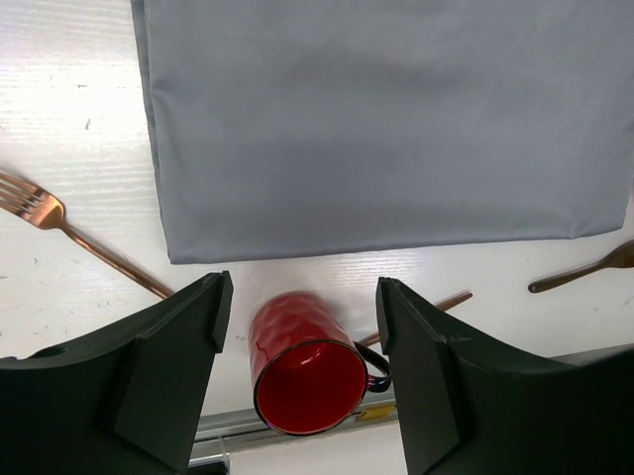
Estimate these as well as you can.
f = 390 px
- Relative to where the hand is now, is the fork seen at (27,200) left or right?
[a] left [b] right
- [a]
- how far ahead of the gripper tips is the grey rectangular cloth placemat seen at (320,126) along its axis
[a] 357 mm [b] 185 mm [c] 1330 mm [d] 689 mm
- [b]
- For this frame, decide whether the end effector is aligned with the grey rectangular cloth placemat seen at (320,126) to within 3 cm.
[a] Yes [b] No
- [b]
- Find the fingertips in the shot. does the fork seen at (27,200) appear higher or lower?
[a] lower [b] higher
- [b]
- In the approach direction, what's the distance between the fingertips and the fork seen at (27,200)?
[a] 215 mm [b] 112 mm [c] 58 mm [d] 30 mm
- [b]
